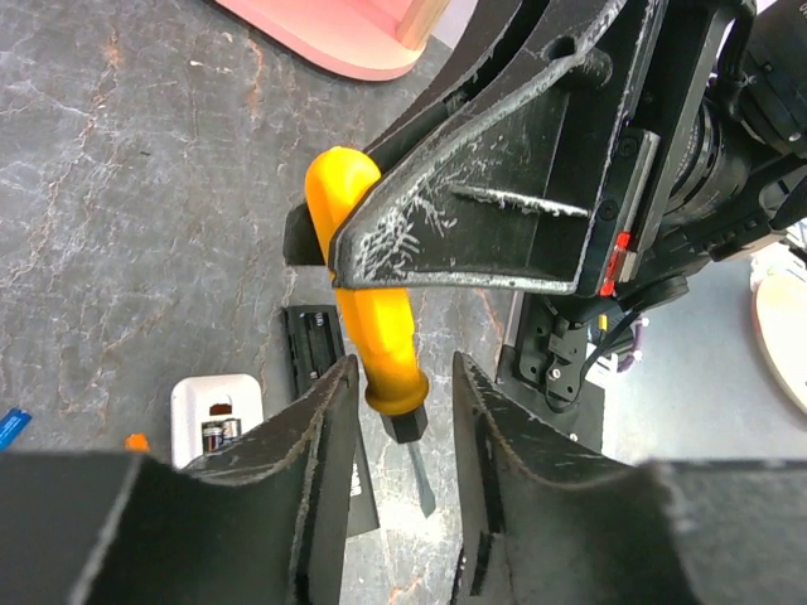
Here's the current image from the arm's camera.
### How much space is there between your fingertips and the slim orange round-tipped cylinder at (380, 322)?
29 millimetres

